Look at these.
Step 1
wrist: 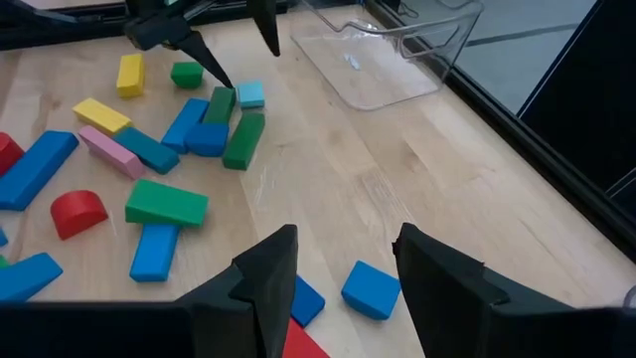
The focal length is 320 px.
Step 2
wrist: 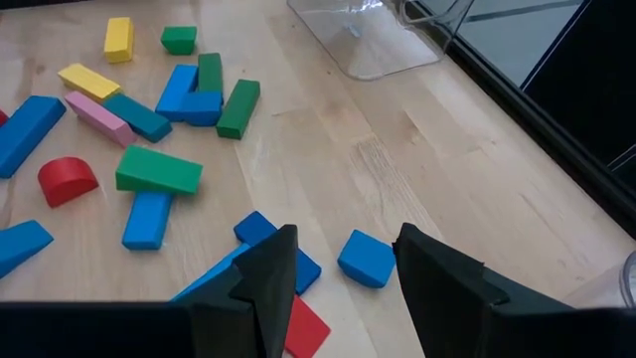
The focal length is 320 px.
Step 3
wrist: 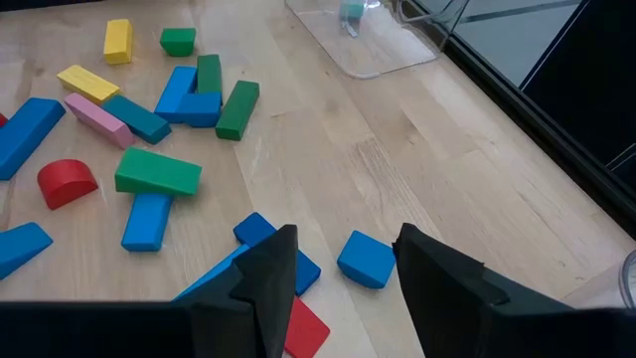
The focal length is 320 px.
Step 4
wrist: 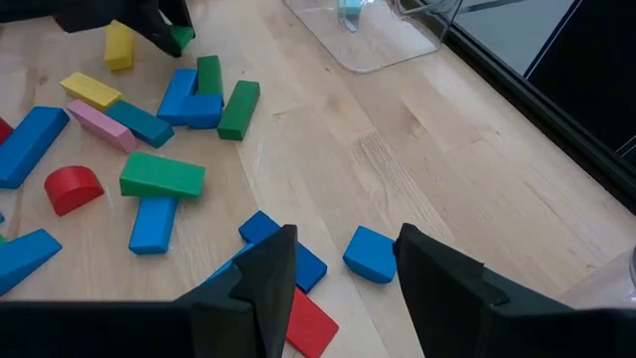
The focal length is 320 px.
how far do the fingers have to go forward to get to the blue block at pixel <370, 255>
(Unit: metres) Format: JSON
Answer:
{"estimate_m": 0.105}
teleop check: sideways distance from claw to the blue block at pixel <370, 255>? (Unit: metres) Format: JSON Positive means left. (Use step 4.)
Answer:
{"left_m": -0.026}
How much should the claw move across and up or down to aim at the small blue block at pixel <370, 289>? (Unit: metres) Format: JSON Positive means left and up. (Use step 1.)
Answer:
{"left_m": -0.026, "up_m": -0.102}
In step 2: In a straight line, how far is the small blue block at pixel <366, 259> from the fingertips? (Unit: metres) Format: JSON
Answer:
{"estimate_m": 0.133}
